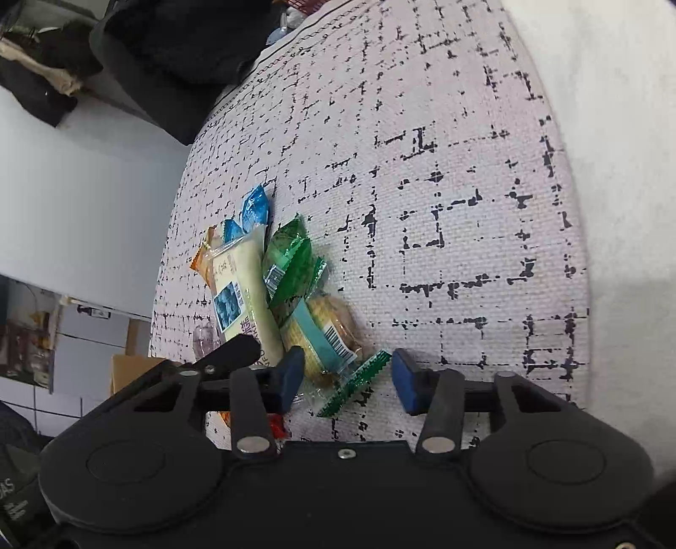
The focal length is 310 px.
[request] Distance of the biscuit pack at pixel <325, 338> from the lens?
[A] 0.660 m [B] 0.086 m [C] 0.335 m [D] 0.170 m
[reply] [D] 0.170 m
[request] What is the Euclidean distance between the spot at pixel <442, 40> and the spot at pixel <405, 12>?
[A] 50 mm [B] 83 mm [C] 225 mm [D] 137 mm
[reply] [B] 83 mm
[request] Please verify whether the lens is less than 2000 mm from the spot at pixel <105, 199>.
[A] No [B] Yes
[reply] [B] Yes
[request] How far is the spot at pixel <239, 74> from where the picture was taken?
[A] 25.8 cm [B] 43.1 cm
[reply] [B] 43.1 cm
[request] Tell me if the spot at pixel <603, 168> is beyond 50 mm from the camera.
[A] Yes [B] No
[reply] [A] Yes
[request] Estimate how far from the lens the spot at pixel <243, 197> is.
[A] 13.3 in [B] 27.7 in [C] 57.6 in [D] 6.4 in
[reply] [A] 13.3 in
